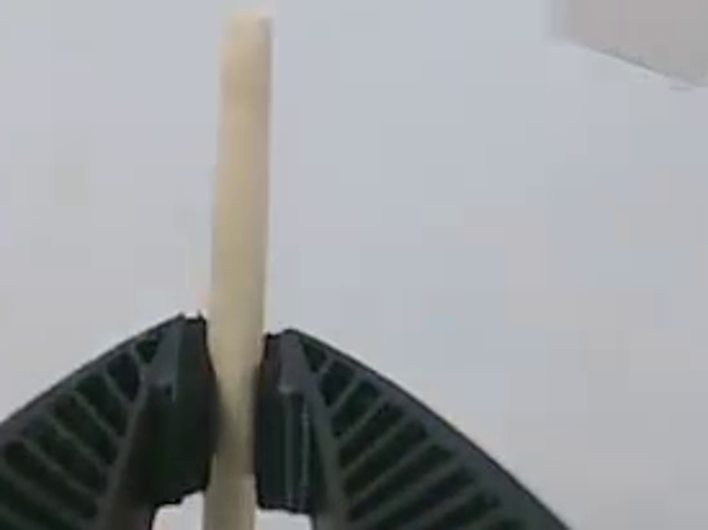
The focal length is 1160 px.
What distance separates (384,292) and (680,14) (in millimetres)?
139

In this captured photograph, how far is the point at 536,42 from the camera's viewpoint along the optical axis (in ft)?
1.246

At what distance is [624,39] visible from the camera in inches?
14.78

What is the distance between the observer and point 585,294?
1.330ft

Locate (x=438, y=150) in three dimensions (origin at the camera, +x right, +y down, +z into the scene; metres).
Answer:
(0.029, -0.039, 0.397)

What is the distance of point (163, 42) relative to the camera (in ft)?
1.314

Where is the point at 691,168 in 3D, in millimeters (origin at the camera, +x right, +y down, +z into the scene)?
(111, -32, 386)

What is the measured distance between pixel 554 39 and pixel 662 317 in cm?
10.3

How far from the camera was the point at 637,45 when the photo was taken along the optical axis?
0.375 metres

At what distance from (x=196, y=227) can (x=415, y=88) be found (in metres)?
0.096

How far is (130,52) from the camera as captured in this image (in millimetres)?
404

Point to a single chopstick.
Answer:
(238, 204)

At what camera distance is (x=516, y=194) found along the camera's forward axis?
1.305ft

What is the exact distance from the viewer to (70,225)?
42.9 cm

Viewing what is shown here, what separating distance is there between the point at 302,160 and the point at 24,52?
108 millimetres
